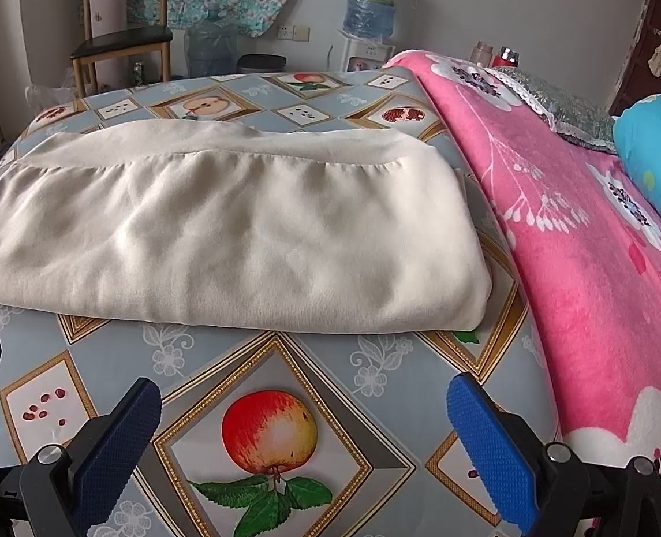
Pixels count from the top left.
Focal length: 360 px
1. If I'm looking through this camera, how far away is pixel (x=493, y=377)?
approximately 9 inches
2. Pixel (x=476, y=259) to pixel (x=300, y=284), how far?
approximately 5 inches
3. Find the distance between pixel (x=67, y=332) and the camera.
approximately 8 inches
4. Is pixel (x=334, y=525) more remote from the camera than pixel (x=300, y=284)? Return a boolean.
false
